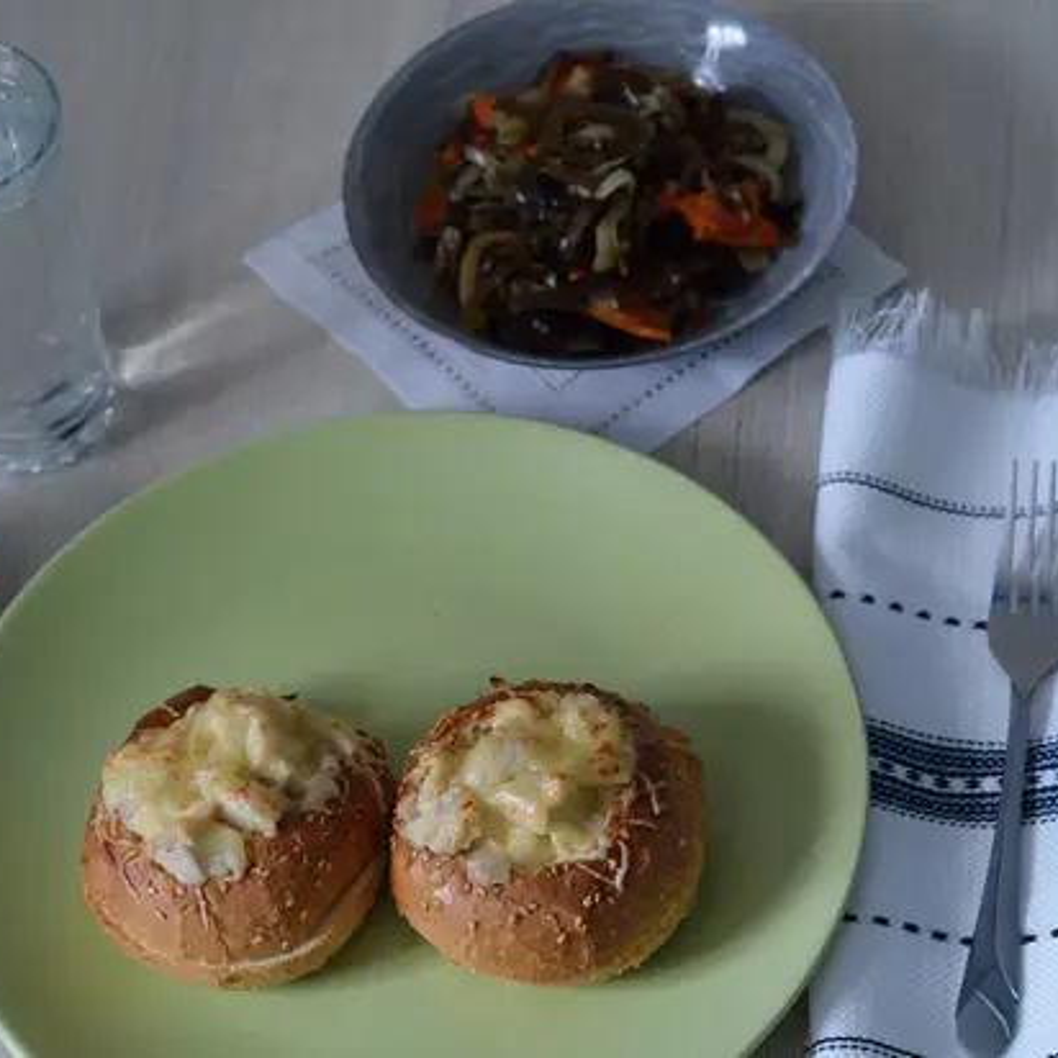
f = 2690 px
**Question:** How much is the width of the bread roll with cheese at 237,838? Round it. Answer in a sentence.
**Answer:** For the bread roll with cheese at 237,838, the width is 9 cm.

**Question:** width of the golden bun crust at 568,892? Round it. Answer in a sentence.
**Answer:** The estimated width of the golden bun crust at 568,892 is 8 cm.

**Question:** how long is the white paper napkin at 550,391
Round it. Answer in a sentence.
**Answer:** The estimated length of the white paper napkin at 550,391 is 20 cm.

